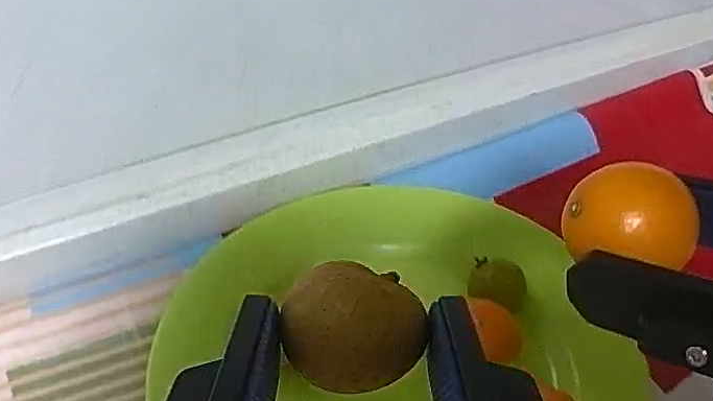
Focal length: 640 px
> Tell me if the brown fruit located at column 351, row 326 would slide into a 4 centimetres opening without touching the sides. (Y/N)
Y
> Please report the distance between the lens and the brown fruit located at column 351, row 326. Give it in centimeters. Round it. Don't use digits.
Eleven centimetres
